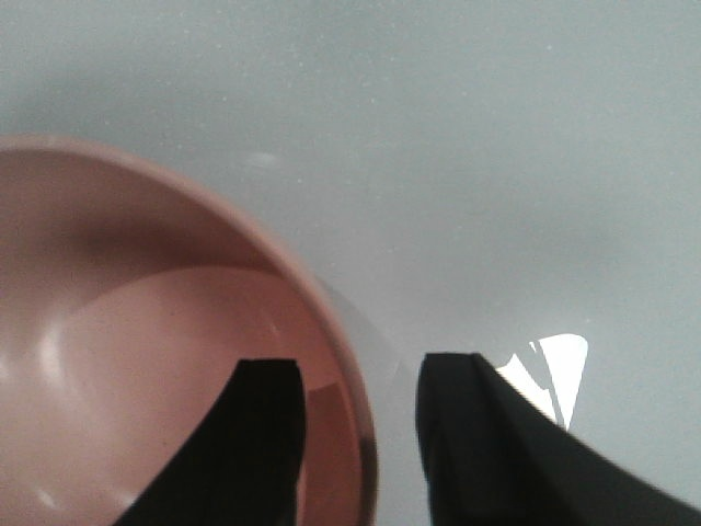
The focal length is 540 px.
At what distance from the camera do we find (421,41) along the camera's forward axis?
0.150 m

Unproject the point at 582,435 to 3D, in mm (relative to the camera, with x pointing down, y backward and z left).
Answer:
(54, -160, -69)

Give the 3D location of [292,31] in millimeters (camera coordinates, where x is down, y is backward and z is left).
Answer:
(-62, -154, 15)

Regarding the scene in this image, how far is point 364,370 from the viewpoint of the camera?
165 mm

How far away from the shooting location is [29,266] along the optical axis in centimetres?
14.3

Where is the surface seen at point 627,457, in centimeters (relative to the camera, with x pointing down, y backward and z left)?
(6.1, -15.9, -8.2)

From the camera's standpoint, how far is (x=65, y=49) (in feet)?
0.535

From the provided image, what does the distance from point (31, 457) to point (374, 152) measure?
4.97 inches

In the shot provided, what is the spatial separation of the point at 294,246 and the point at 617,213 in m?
0.092

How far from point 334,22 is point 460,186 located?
5.8 centimetres

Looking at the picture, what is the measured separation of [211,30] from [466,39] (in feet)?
0.239

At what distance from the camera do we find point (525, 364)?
159 mm

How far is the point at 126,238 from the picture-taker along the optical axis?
0.144m

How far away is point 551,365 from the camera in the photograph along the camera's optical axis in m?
0.159

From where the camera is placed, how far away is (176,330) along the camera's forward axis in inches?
6.25

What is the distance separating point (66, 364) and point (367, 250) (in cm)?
9.2

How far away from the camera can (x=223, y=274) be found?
0.510 ft

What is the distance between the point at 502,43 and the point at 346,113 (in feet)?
0.151
